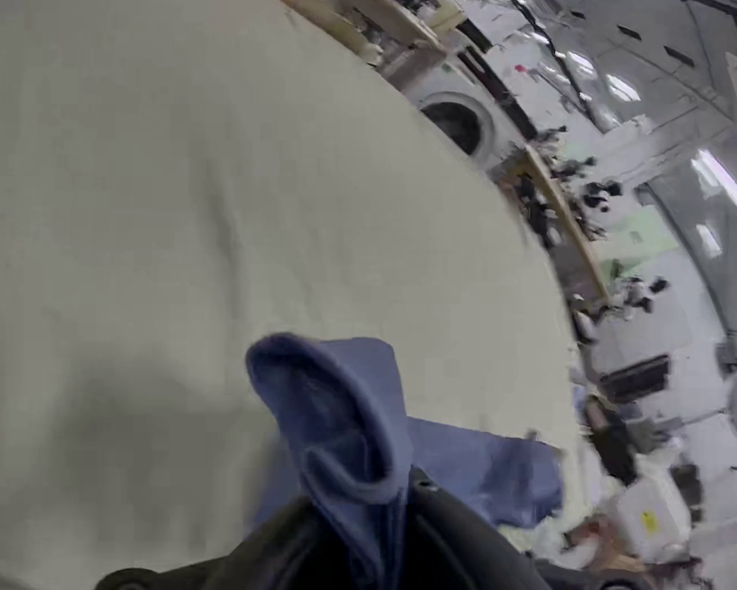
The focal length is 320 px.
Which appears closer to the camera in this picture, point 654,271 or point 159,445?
point 159,445

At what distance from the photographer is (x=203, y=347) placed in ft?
0.67

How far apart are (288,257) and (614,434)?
1.347ft

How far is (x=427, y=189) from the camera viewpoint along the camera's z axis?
1.997 ft

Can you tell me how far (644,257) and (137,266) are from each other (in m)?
5.78

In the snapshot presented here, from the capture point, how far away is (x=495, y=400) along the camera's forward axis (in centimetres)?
46.2

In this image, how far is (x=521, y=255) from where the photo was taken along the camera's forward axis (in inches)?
37.06

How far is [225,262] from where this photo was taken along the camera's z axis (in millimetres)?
243

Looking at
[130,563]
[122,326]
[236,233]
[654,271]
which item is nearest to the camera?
[130,563]

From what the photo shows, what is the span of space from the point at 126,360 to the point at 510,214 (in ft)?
3.84

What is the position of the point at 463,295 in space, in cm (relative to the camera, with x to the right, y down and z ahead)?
(15.7, -0.1, 51.8)

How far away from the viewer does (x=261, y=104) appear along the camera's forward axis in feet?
1.19

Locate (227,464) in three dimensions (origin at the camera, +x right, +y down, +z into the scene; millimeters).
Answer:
(-93, 109, 179)

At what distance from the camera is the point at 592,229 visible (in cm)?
396.4

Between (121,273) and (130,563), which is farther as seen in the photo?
(121,273)

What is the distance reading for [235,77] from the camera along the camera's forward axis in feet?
1.15

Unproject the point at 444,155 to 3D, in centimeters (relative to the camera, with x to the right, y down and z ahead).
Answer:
(20.5, -38.3, 82.2)

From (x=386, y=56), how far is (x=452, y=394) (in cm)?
166.2

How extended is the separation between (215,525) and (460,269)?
512 millimetres

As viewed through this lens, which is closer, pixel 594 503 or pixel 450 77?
pixel 594 503

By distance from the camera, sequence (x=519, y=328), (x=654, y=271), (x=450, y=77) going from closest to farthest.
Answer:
(x=519, y=328)
(x=450, y=77)
(x=654, y=271)

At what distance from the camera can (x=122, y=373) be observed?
157 mm

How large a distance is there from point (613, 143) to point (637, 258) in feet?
9.30
